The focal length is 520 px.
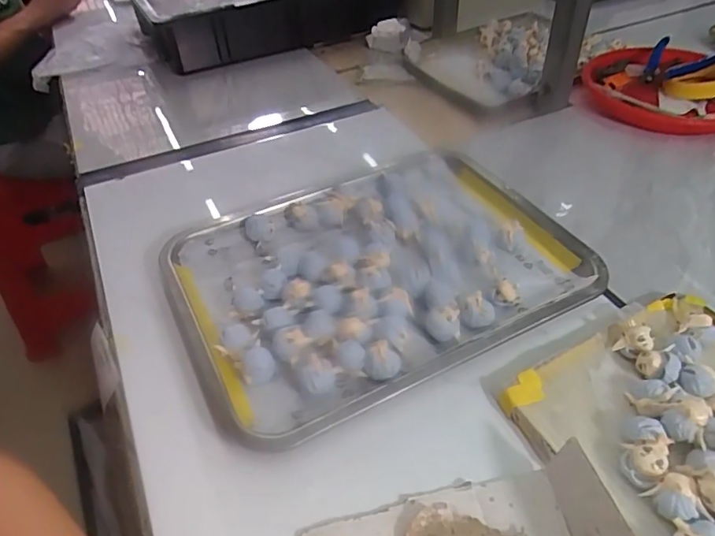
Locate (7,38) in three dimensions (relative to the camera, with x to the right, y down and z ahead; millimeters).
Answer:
(-627, -411, 935)

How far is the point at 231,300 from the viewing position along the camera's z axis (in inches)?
18.21

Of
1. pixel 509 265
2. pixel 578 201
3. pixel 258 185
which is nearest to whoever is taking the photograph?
pixel 509 265

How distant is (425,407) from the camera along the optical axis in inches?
14.91

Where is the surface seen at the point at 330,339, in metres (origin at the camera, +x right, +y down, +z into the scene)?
(-0.021, 0.056, 0.409)

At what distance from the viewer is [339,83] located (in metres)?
0.90

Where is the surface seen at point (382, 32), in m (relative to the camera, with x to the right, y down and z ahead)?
(0.042, -0.395, 0.876)

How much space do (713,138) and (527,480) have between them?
1.772 ft

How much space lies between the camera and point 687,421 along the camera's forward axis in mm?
340

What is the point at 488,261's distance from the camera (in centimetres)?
48.4

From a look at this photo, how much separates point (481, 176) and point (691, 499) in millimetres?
358

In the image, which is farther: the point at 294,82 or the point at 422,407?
the point at 294,82

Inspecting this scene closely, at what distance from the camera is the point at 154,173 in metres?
1.11

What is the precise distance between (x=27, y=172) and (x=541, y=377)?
1240mm

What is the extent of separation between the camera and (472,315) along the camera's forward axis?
43.4cm

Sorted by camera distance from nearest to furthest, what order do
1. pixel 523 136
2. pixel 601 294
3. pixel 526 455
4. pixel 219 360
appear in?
pixel 526 455
pixel 219 360
pixel 601 294
pixel 523 136

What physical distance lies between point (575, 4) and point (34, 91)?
2.968 ft

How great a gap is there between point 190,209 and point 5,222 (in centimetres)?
48.3

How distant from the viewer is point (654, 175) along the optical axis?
59.6cm

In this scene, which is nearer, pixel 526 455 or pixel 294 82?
pixel 526 455

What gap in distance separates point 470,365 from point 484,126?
39.8 cm

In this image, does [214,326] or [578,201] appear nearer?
[214,326]

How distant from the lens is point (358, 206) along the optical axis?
54.1cm
